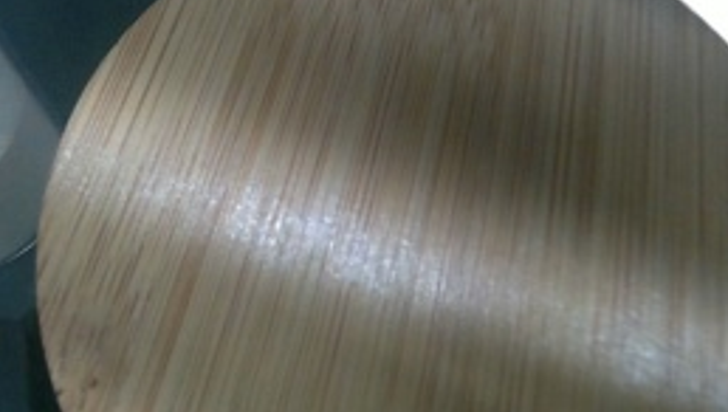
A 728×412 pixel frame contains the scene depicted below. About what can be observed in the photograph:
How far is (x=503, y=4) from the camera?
54 millimetres

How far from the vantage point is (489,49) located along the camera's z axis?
53 millimetres

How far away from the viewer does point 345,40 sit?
0.053 meters

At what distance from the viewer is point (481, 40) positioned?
0.053 metres

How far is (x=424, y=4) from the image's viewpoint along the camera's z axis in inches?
2.13

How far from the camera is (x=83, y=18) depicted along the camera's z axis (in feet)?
0.628

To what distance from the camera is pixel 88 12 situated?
192 millimetres

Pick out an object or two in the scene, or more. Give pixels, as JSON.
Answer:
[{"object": "round bamboo lid", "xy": [450, 213]}]
